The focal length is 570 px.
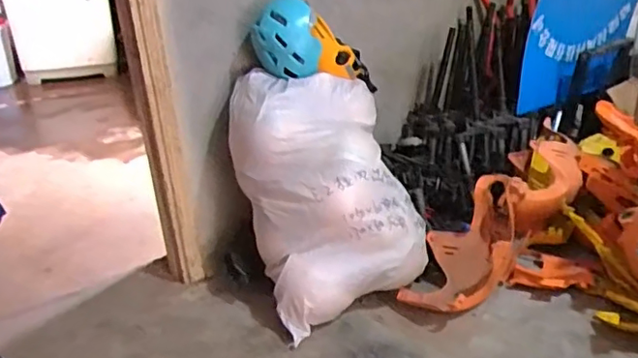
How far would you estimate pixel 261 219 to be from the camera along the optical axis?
1531mm

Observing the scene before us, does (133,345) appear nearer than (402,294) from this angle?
Yes

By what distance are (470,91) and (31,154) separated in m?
1.854

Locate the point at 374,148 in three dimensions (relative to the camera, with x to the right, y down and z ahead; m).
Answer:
(0.145, -0.080, 1.504)

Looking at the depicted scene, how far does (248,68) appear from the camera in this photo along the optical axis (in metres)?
1.560

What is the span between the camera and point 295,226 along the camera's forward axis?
1.455m

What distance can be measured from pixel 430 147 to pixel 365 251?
1.921 feet

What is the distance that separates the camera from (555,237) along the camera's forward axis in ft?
5.883

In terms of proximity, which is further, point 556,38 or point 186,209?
point 556,38

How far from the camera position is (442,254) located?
1728 millimetres

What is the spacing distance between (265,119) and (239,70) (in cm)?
19.4

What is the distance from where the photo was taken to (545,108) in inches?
79.94

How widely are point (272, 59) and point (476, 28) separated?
0.863m

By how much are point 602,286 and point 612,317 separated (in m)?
0.091

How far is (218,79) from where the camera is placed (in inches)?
59.76

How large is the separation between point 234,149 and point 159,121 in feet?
0.651

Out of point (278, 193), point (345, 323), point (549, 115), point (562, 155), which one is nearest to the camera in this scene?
point (278, 193)

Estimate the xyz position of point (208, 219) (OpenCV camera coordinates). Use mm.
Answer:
(-323, 118, 1685)

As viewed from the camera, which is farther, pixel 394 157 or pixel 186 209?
pixel 394 157

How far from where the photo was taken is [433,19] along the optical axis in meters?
1.956

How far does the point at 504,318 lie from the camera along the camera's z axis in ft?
5.068

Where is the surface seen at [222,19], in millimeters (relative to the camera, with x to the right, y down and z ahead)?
(-243, -400, 1455)

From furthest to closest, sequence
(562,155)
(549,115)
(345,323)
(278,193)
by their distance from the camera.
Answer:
1. (549,115)
2. (562,155)
3. (345,323)
4. (278,193)
